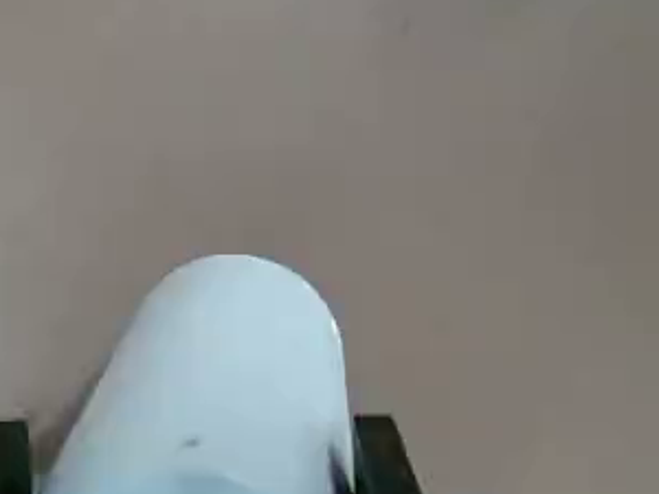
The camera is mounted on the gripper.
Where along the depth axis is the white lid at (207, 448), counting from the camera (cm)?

Around 12.3 centimetres

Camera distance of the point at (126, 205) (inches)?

Around 17.8 inches

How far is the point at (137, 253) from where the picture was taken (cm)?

Around 45.9 centimetres

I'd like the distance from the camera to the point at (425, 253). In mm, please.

Around 476 millimetres

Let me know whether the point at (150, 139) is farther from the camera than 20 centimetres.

Yes

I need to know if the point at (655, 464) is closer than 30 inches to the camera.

Yes

